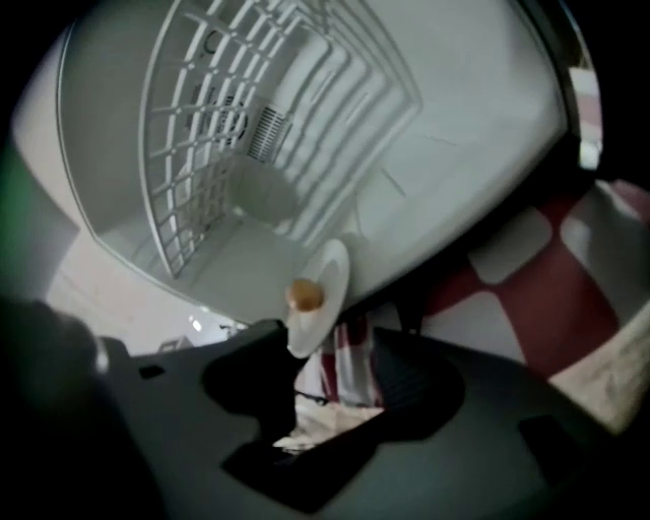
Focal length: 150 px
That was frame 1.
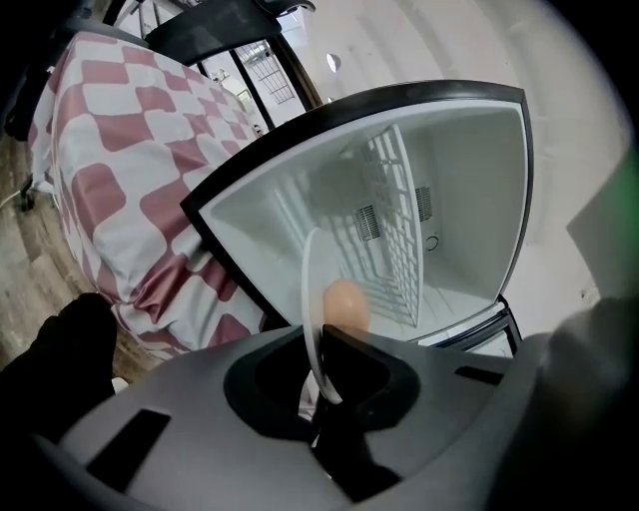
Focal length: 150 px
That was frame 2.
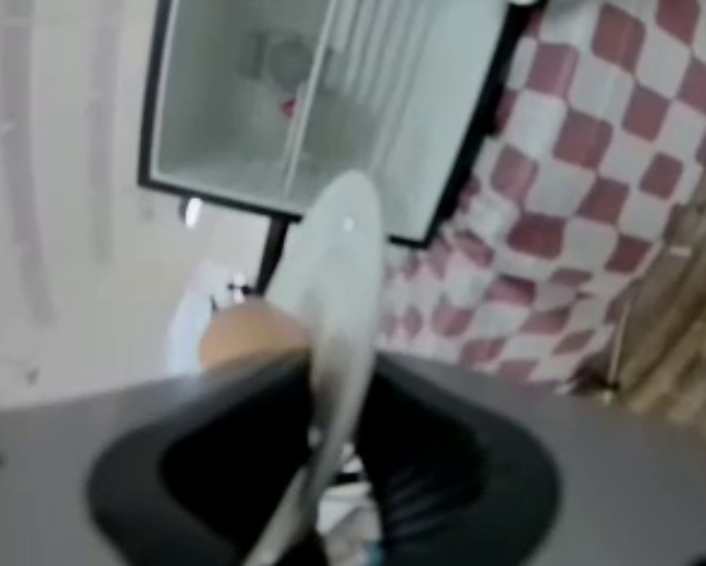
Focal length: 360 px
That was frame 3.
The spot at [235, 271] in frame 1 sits two hundred twenty-seven millimetres from the camera.
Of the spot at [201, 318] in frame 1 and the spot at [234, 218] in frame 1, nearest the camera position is the spot at [234, 218] in frame 1.
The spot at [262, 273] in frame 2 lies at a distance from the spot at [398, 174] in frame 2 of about two hundred fourteen millimetres.
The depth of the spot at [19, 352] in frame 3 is two thousand five hundred ninety-nine millimetres.
